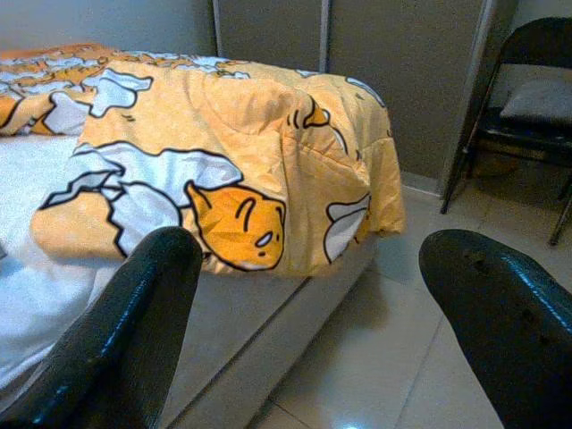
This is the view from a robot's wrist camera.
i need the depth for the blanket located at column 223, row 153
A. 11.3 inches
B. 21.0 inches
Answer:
B
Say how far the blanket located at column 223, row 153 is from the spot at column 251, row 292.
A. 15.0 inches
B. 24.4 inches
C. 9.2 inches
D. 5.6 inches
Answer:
C
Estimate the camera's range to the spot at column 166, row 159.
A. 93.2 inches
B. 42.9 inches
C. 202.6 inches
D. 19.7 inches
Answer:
D
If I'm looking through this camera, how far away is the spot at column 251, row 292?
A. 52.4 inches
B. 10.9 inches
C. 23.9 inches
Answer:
C
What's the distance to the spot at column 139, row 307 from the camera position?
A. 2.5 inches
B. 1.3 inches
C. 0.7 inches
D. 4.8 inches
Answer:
A
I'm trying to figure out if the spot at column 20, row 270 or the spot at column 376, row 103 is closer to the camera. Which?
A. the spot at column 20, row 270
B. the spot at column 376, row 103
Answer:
A
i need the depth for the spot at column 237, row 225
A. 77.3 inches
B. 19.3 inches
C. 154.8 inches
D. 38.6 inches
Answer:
B
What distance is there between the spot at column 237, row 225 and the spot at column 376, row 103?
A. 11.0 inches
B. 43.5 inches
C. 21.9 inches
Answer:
C
